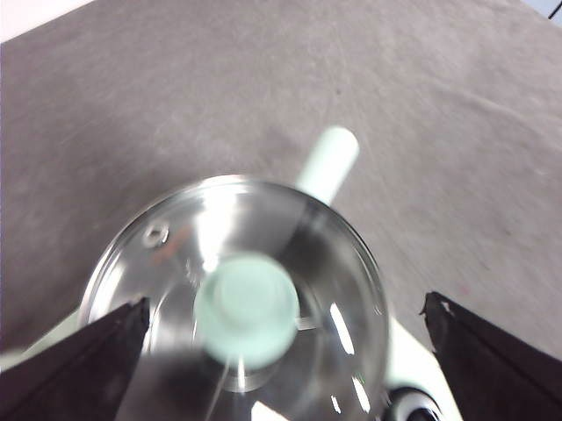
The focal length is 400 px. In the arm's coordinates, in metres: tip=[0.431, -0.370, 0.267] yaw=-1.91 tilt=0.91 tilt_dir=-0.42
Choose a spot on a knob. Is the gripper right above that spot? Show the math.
Knob: at (247, 309)
Going straight down, the gripper lands at: (274, 353)
Offset right in the picture ≈ -0.013 m
Offset up in the picture ≈ 0.012 m
Picture right, in the arm's axes = (cos(yaw), sin(yaw)) = (cos(-1.91), sin(-1.91)) = (-0.333, -0.943)
Picture up, in the arm's axes = (-sin(yaw), cos(yaw)) = (0.943, -0.333)
Move = offset right × picture right + offset up × picture up = -0.013 × (-0.333, -0.943) + 0.012 × (0.943, -0.333) = (0.016, 0.008) m
Target = tip + move = (0.431, -0.370) + (0.016, 0.008) = (0.447, -0.362) m
Length of the move = √(0.016² + 0.008²) = 0.018 m
Lined up (within 0.02 m)? 0.018 < 0.02, so yes
